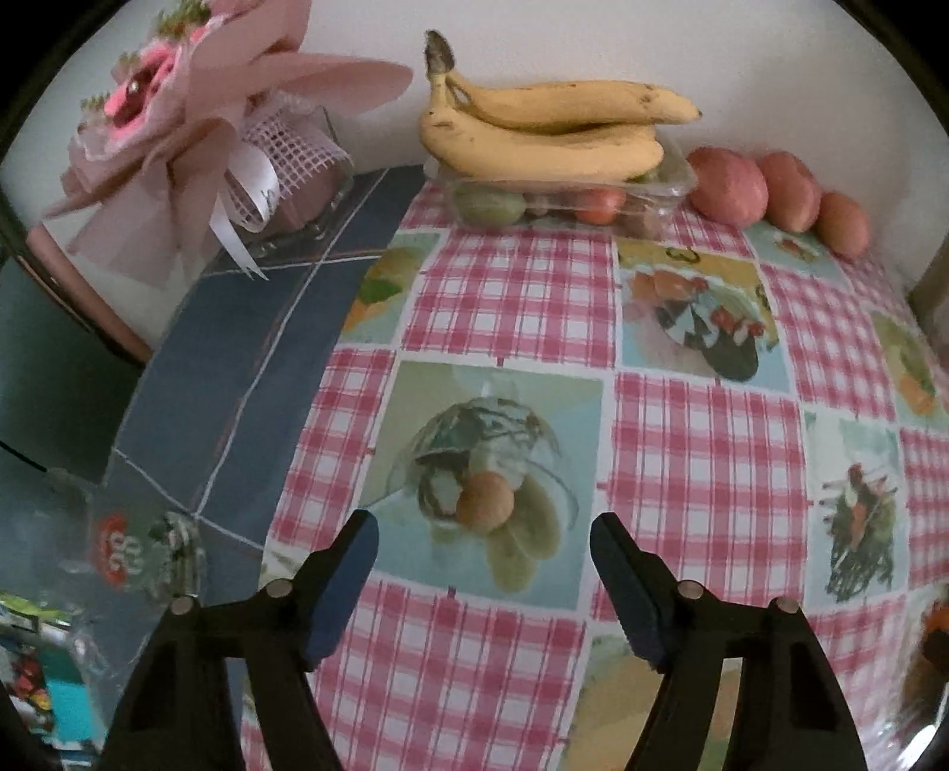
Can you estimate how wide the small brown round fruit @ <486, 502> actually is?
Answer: I'd say 23 millimeters.
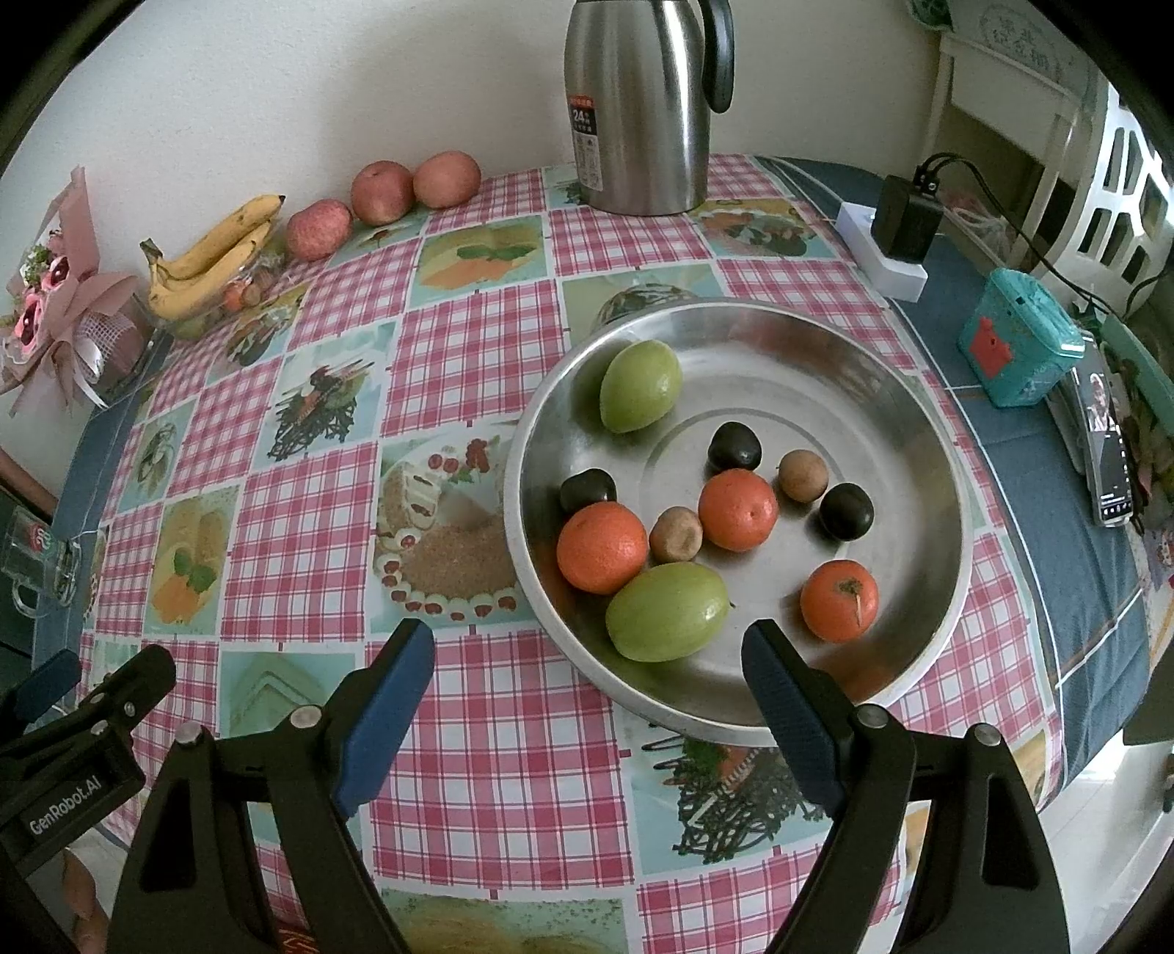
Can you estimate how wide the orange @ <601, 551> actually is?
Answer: I'd say 40 millimeters.
